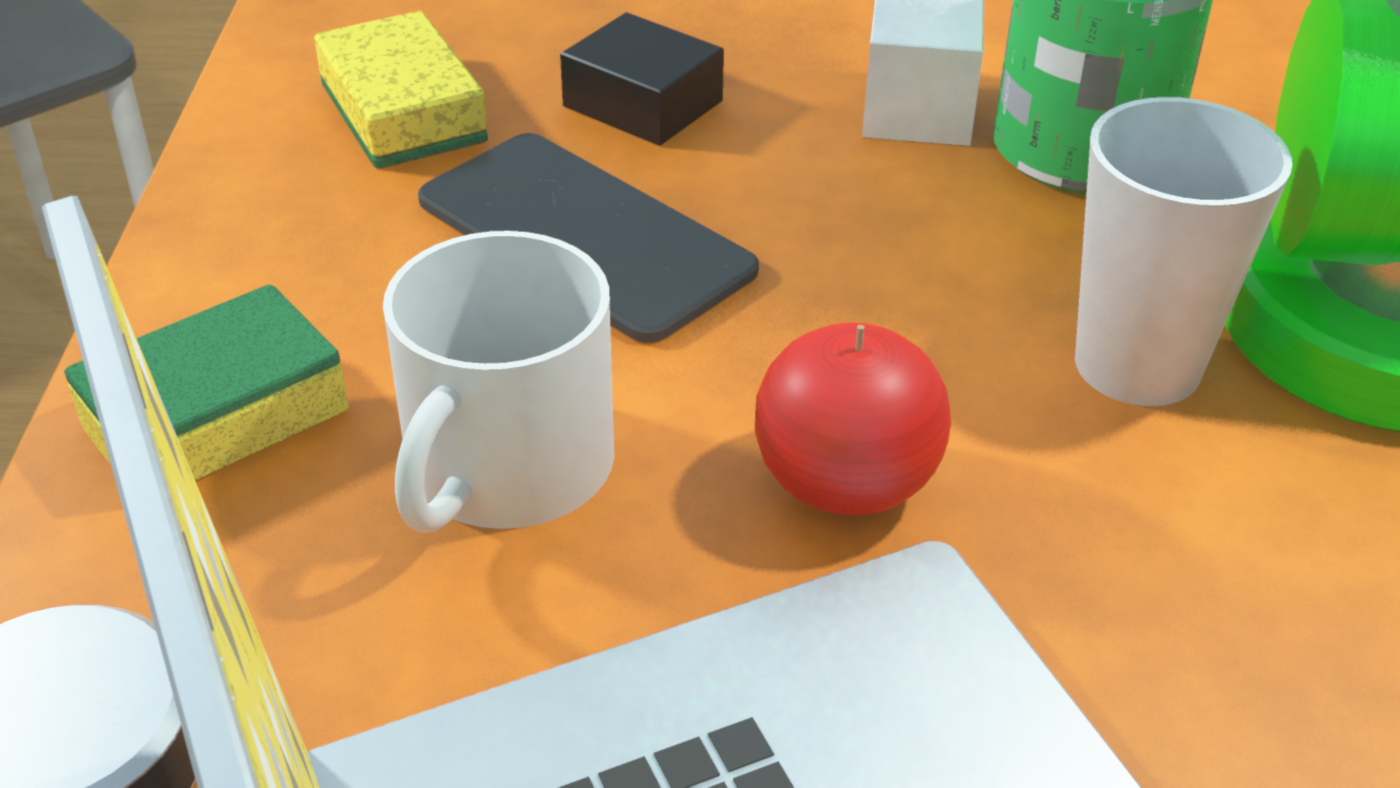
**Question:** Could you work out the distance between the box at (642, 77) and the phone at (602, 221)? Answer in cm. A rough figure will do.
**Answer:** I get 9 centimetres.

**Question:** Estimate the real-world distance between the cup at (1169, 244) and the sponge at (401, 89). Answer in cm. A rough figure will do.
**Answer:** That's roughly 38 centimetres.

**Question:** what depth is the phone at (602, 221) at
Answer in cm. A rough figure will do.
**Answer:** I'd say 75 centimetres.

**Question:** Give the depth of the surface at (499, 675) relative to the camera. Answer in cm. A rough figure will do.
**Answer:** Roughly 56 centimetres.

